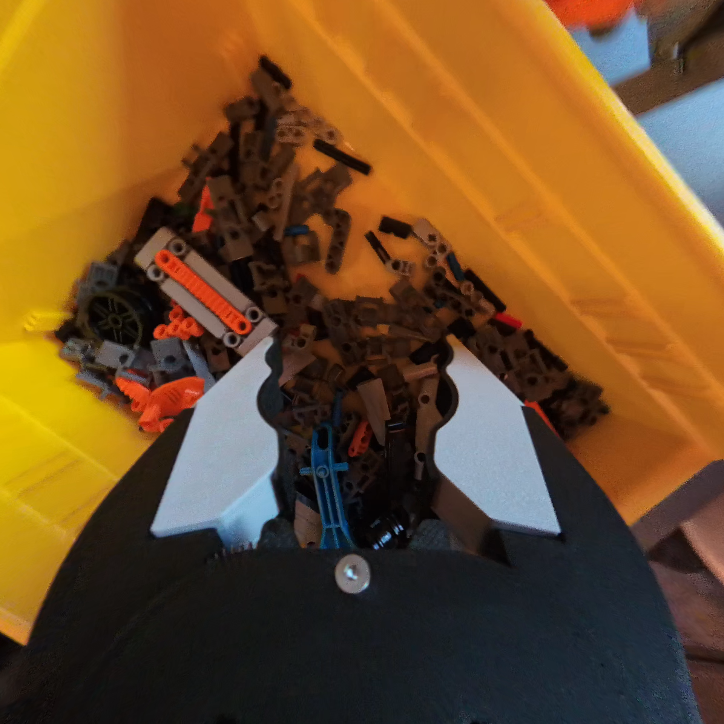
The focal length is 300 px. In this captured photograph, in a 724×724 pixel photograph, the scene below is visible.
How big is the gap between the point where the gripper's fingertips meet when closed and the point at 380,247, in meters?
0.05

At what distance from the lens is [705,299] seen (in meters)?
0.08

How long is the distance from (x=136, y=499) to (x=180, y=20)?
15.7 cm

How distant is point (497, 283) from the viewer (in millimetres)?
156

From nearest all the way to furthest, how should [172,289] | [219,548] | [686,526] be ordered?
[219,548], [172,289], [686,526]

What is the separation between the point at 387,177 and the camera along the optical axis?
5.96 inches

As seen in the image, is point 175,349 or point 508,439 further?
point 175,349

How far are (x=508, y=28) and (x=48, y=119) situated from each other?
0.14 metres

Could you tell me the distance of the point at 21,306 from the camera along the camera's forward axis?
0.14 metres

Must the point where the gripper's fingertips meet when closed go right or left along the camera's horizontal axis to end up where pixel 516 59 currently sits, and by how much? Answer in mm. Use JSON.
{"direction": "right", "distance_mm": 36}

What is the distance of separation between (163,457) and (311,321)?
0.10m

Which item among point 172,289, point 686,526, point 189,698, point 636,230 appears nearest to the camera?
point 189,698

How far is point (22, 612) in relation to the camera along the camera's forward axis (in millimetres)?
94

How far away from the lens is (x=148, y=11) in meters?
0.10

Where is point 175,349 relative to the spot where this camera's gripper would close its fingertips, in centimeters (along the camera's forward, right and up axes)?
(-0.4, -9.1, -0.8)

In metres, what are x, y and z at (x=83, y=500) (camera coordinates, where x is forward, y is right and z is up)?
(0.124, -0.114, -0.057)

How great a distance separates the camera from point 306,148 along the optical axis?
15.6 centimetres

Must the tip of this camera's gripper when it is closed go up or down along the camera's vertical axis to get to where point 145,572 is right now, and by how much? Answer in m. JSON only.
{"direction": "down", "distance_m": 0.052}

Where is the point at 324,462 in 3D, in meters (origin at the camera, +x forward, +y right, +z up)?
(0.174, -0.021, -0.057)

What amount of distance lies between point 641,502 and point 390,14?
21.4 centimetres

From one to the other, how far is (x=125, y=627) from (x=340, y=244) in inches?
6.12

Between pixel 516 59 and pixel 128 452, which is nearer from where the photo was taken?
pixel 516 59

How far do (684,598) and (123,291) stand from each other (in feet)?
5.67

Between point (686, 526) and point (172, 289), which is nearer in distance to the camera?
point (172, 289)

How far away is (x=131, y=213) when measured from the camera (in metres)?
0.15

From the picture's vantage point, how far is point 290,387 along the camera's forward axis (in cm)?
17.5

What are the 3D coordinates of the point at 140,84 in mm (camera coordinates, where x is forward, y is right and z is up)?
(113, -82, 103)
